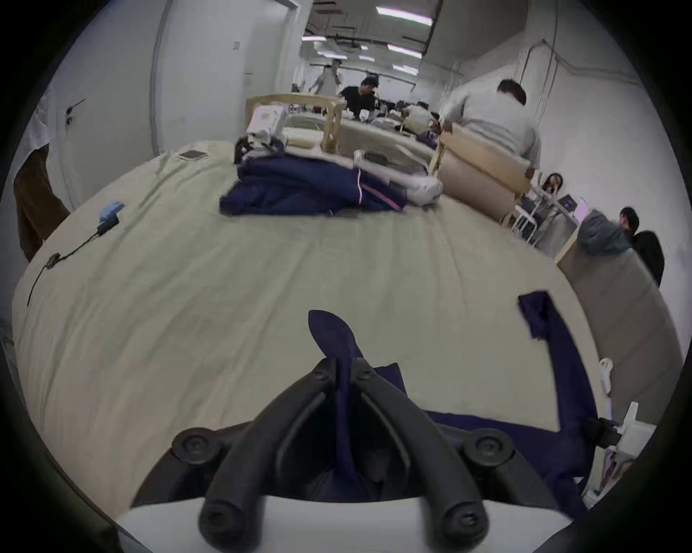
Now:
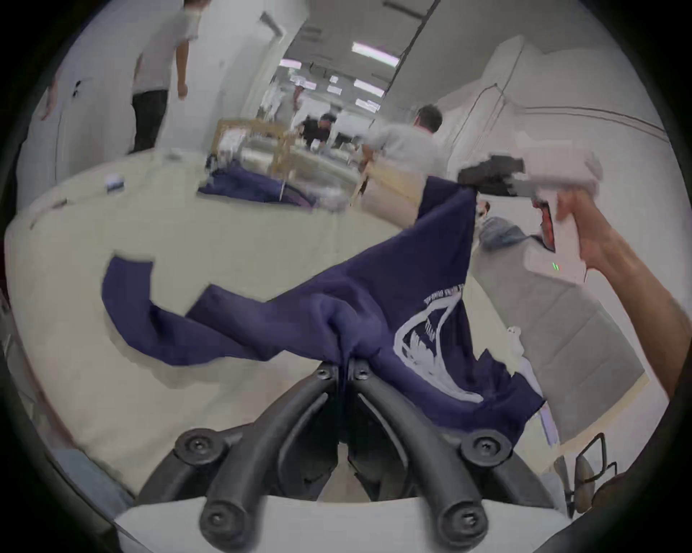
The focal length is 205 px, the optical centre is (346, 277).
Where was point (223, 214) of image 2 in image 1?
[265, 253]
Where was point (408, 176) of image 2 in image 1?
[497, 154]
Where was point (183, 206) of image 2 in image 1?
[196, 246]
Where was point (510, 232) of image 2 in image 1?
[614, 237]
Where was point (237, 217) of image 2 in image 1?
[291, 256]
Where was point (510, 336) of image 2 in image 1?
[602, 371]
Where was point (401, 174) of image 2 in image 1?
[490, 149]
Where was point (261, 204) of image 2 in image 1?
[326, 214]
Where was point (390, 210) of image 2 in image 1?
[478, 194]
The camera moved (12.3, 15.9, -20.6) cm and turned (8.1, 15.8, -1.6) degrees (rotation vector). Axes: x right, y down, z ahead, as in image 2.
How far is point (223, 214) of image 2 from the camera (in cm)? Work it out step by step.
Same point in image 1: (265, 253)
Lens distortion: too large to triangulate
Estimated depth ≈ 45.0 cm
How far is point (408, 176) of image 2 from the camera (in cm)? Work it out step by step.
Same point in image 1: (497, 154)
Lens distortion: too large to triangulate
Estimated depth ≈ 109.0 cm
